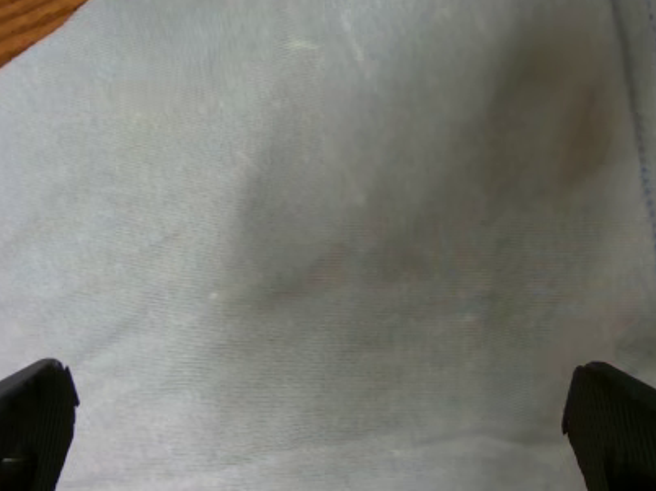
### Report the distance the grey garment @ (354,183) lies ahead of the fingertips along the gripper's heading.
Still 6.2 cm.

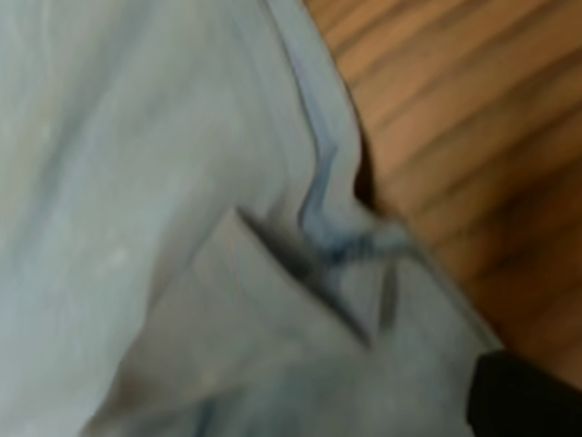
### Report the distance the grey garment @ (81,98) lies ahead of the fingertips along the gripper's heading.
Still 8.2 cm.

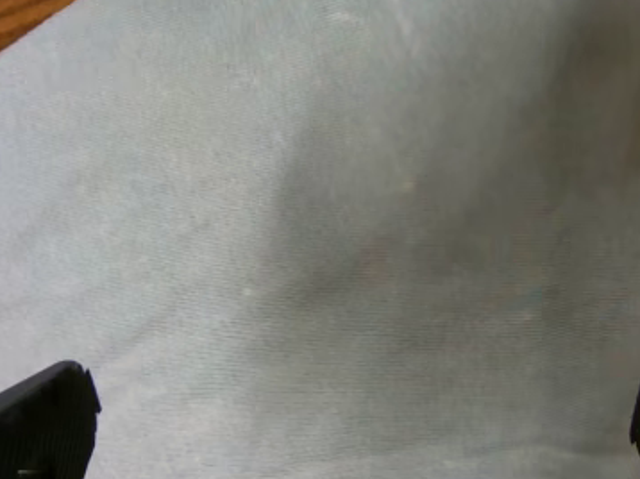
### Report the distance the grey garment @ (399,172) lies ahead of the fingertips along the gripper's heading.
Still 6.2 cm.

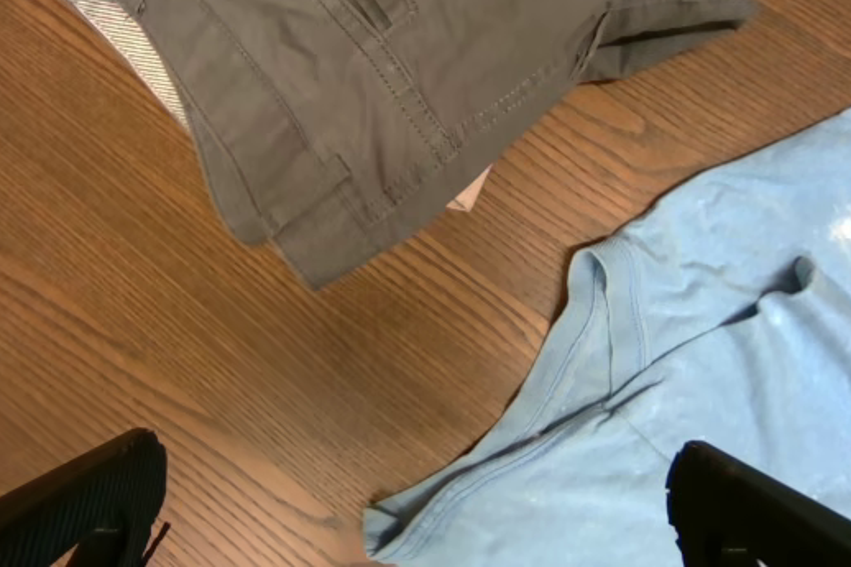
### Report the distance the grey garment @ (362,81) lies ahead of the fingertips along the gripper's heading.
Still 18.1 cm.

